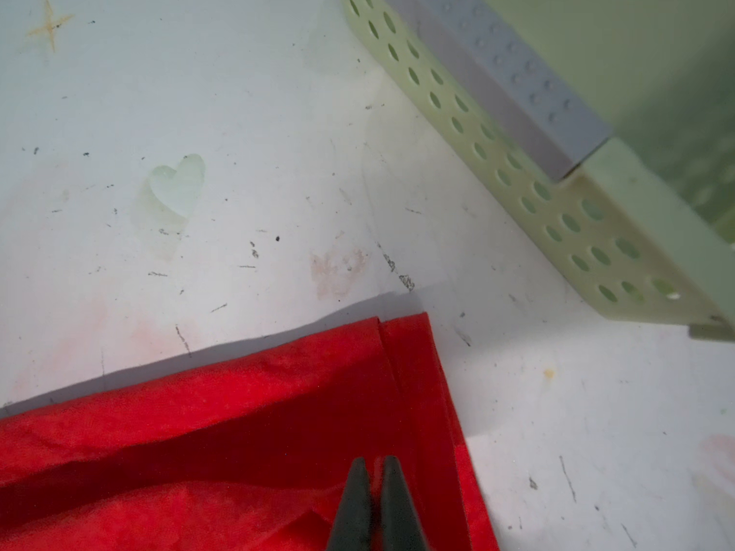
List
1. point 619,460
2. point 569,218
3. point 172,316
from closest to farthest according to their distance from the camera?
point 569,218 → point 619,460 → point 172,316

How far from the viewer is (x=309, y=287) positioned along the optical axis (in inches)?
6.58

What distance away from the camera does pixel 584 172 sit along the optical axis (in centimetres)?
7.8

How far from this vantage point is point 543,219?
131mm

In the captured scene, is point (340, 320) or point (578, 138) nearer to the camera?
point (578, 138)

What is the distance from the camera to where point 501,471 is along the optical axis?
0.147m

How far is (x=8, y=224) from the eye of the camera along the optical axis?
7.60 inches

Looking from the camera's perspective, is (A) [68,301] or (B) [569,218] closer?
(B) [569,218]

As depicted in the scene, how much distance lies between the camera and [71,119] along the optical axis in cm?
19.7

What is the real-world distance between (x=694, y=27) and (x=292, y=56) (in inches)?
7.90

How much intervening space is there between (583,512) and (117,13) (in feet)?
1.166

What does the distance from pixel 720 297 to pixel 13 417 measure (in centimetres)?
28.0

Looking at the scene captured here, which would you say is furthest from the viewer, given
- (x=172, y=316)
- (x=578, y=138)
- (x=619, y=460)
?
(x=172, y=316)

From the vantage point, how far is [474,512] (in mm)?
142

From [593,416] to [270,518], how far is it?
15.1 cm

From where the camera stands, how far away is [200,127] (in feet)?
0.610

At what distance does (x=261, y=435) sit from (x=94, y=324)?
0.113 m

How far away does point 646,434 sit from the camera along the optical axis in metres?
0.142

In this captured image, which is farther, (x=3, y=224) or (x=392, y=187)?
(x=3, y=224)

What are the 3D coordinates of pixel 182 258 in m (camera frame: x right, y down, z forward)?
(-0.101, -0.008, 0.177)

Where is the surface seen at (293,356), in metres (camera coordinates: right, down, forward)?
(-0.035, 0.036, 0.154)

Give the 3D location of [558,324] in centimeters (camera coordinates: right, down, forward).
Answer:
(8.9, 2.1, 15.1)

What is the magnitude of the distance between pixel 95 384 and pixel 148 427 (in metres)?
0.047
